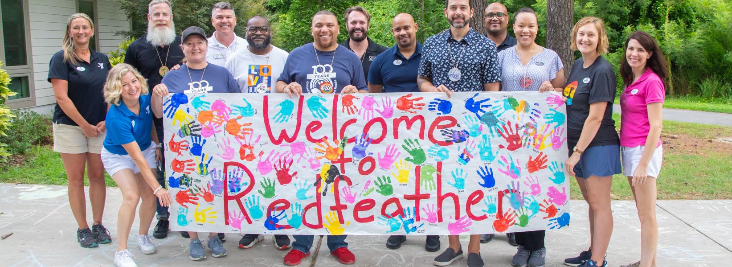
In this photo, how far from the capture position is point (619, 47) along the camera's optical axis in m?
16.2

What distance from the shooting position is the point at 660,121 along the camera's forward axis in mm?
3375

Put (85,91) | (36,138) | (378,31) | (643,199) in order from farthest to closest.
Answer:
(378,31) > (36,138) > (85,91) > (643,199)

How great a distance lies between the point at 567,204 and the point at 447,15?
150 centimetres

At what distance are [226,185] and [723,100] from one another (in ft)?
45.4

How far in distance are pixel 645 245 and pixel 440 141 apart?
1401mm

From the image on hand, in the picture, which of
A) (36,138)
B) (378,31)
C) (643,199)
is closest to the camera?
(643,199)

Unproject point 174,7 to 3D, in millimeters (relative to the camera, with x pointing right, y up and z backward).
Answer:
(-3873, 2554, -11574)

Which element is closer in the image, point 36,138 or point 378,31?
point 36,138

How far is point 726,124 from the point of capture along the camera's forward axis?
10.1m

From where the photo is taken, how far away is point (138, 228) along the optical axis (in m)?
4.71

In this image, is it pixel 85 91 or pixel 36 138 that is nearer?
pixel 85 91

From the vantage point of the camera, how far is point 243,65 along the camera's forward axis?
4.40 m

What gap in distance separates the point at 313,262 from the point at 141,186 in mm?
1328

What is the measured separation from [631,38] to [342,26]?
10.6 meters

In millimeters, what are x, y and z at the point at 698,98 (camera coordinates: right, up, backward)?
(8210, 858, -14364)

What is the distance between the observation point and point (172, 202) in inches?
152

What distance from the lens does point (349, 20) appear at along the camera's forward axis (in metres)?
4.56

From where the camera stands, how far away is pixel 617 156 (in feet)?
11.8

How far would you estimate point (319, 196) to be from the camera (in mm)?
3818

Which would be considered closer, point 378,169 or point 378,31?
point 378,169

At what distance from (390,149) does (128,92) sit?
5.85ft

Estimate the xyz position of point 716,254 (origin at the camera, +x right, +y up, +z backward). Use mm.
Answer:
(2484, -857, -4141)
